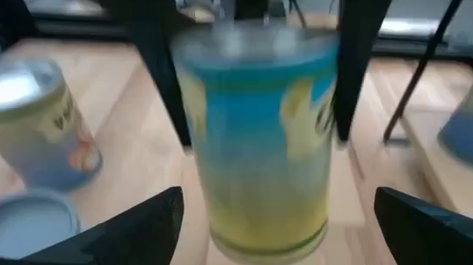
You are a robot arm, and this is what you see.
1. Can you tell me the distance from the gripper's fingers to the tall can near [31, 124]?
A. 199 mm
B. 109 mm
A
